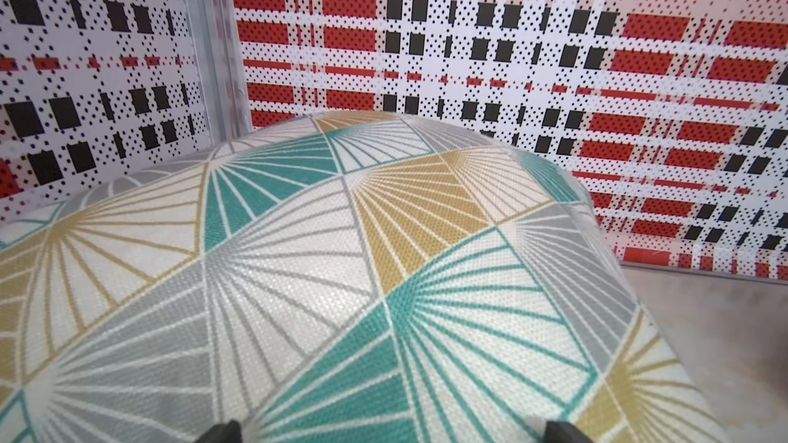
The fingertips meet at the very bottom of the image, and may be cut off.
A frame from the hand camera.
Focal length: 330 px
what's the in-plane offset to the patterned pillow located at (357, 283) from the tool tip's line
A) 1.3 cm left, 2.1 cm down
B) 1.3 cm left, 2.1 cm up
B

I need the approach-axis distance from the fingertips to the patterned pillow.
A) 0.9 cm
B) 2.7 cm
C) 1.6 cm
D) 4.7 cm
D

